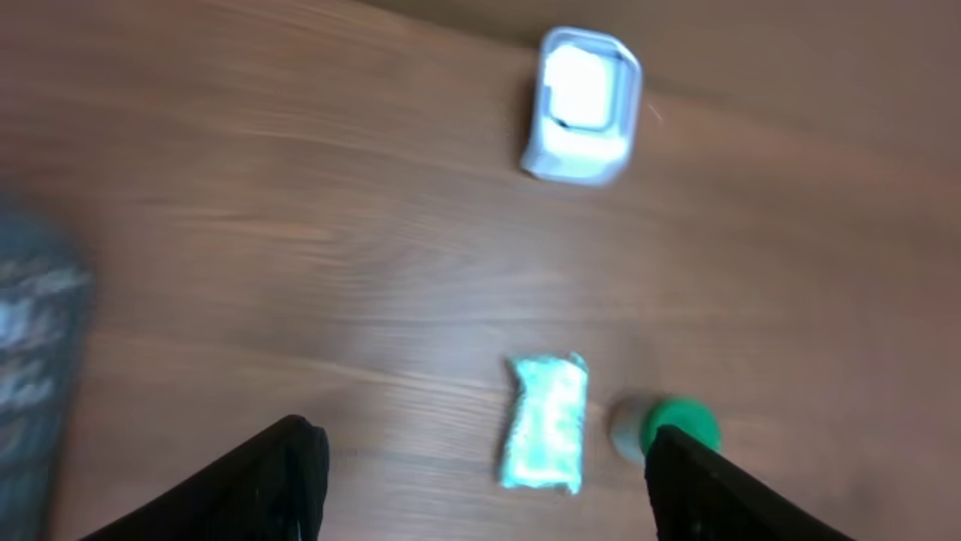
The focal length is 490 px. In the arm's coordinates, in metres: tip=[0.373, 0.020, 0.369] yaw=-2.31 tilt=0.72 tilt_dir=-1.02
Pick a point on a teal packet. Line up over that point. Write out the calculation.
Teal packet: at (542, 465)
Spot straight below the gripper: (383, 395)
Offset right in the picture ~ 0.141 m
Offset up in the picture ~ -0.058 m
Picture right, in the arm's axes = (cos(yaw), sin(yaw)) = (cos(-2.31), sin(-2.31)) = (-0.674, -0.739)
Picture up, in the arm's axes = (-sin(yaw), cos(yaw)) = (0.739, -0.674)
Move = offset right * picture right + offset up * picture up = 0.141 * (-0.674, -0.739) + (-0.058) * (0.739, -0.674) = (-0.138, -0.065) m
Goal = tip + move = (0.373, 0.020) + (-0.138, -0.065) = (0.235, -0.045) m
Length of the move = sqrt((-0.138)**2 + (-0.065)**2) = 0.153 m
Lined up before the move (within 0.02 m)? 0.153 >= 0.02, so no
